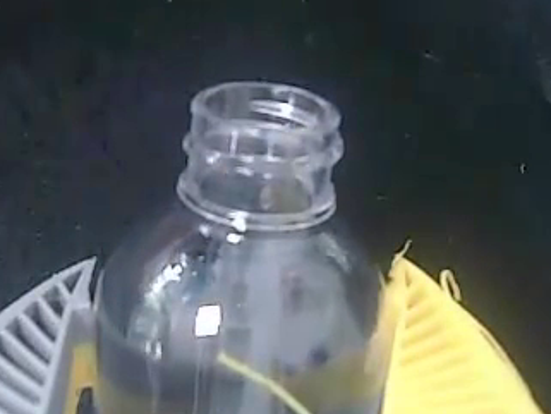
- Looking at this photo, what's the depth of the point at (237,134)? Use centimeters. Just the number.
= 10.3
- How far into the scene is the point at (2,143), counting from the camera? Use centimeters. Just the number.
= 15.3
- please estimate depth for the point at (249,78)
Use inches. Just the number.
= 6.2
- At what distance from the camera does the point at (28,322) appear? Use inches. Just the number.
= 4.2
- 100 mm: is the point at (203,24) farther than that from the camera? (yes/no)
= yes
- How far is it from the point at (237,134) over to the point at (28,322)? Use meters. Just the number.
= 0.039
